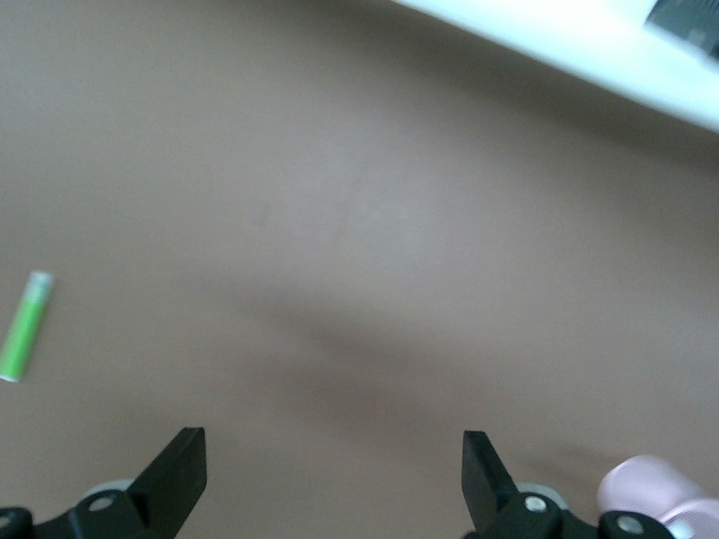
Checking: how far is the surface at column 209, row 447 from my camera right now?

20.3 inches

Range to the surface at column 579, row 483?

19.9 inches

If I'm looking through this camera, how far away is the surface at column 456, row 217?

19.3 inches

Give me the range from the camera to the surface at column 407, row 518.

20.2 inches

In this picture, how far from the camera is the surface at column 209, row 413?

20.2 inches

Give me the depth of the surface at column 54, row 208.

19.7 inches

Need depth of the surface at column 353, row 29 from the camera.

18.8 inches

